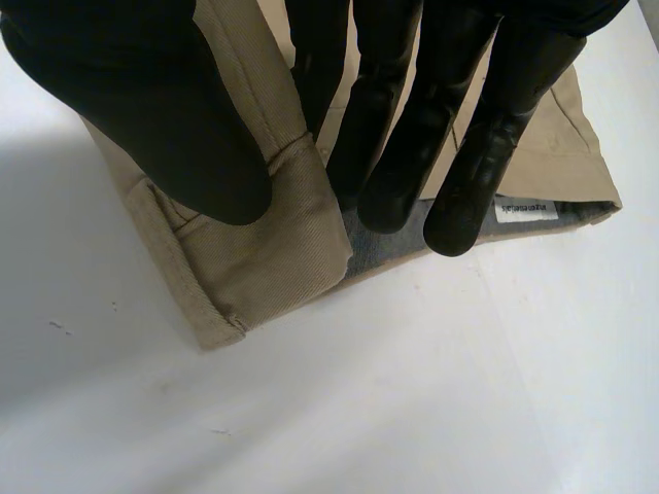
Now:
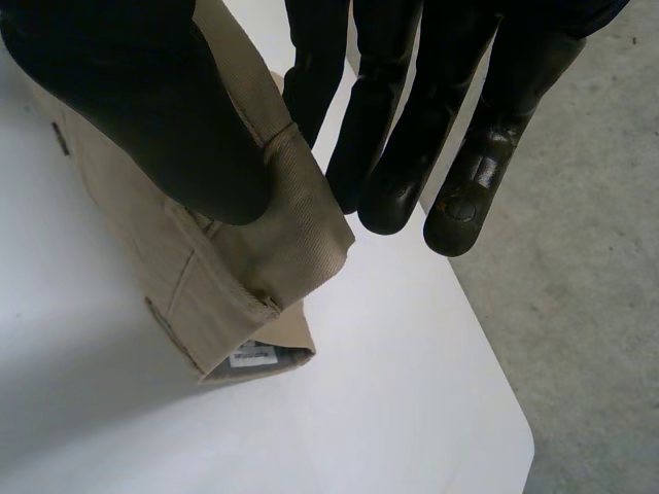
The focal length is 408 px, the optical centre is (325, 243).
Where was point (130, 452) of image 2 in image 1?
[263, 357]
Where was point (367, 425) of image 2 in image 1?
[599, 350]
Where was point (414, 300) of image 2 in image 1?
[648, 178]
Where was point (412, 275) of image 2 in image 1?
[644, 143]
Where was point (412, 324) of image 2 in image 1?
[647, 212]
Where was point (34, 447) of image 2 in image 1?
[104, 330]
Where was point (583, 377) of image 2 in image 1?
out of view
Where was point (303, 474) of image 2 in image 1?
[519, 415]
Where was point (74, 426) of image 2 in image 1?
[170, 303]
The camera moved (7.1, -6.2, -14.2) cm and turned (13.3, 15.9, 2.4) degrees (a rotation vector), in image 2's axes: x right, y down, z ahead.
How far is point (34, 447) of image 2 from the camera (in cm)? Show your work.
Same point in image 1: (104, 330)
Lens distortion: small
Corrected for the turn = (104, 330) rotated by (-13.3, -15.9, -2.4) degrees = (-101, 489)
Parallax in x = -101 - 34 = -135 px
Pixels from centre = -101 - 325 = -426 px
Depth = (focal length * move right - pixels from centre * move ahead) / parallax = (408 * 7.1 - (-426) * (-14.2)) / (-135) = (2896.8 - 6049.2) / (-135) = -3152.4 / (-135) = 23.4 cm
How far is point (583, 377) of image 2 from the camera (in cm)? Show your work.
Same point in image 1: out of view, so can't triangulate
Depth by eye ~ 71.8 cm
